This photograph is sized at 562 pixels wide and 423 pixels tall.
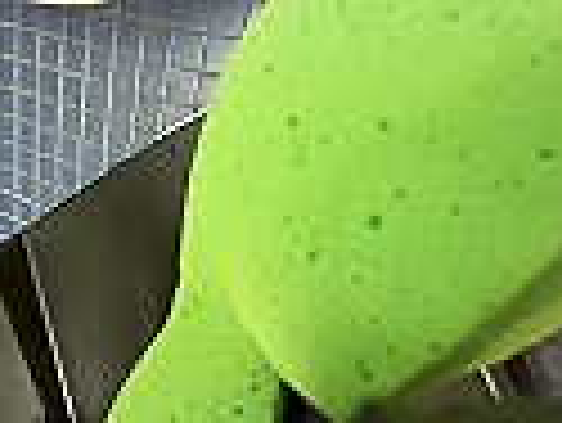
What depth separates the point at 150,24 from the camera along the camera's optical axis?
0.560 m

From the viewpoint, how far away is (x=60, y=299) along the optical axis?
41.6 centimetres

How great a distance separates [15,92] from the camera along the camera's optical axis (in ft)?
2.237

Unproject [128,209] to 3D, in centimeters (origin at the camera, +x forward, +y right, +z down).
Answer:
(30.7, -12.3, -0.2)

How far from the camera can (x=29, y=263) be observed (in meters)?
0.435

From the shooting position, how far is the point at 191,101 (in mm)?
563

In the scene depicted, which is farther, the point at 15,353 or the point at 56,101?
the point at 56,101

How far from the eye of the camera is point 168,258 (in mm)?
300

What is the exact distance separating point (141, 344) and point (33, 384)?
0.147 metres

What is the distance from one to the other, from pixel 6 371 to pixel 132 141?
364 millimetres

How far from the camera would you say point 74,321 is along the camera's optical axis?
0.407m

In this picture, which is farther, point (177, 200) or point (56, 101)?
point (56, 101)

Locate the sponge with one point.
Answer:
[388, 191]

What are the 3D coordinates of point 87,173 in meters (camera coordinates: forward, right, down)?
(0.669, -0.342, -0.068)

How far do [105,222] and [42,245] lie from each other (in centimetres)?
11.5

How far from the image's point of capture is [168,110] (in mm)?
579

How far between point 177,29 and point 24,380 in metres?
0.482

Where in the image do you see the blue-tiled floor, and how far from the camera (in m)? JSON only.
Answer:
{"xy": [6, 123], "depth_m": 0.708}

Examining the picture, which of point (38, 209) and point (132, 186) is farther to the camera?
point (38, 209)
